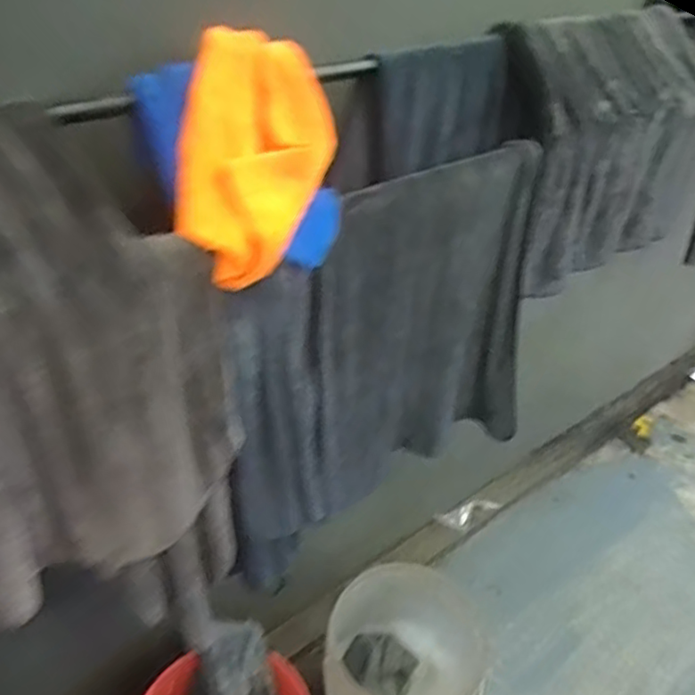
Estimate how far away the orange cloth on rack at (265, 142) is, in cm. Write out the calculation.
Edge pixels: (282, 39), (224, 290)
True size ≈ 25.0 cm
Apparent size = √((282 − 224)² + (290 − 39)²) = 258 px
Focal length ≈ 660 px
Distance from the camera = focal length × true size / apparent size = 660 × 25.0 / 258 = 64.0 cm
